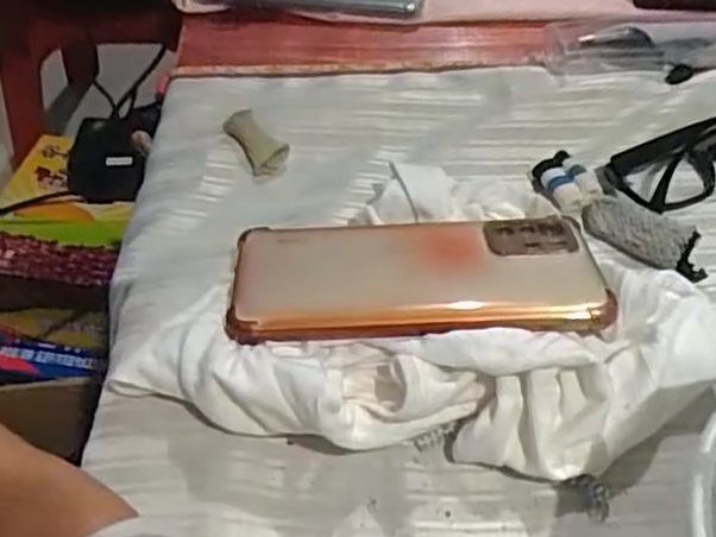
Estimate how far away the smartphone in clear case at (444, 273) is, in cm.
33.9
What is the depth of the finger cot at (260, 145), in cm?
43.5
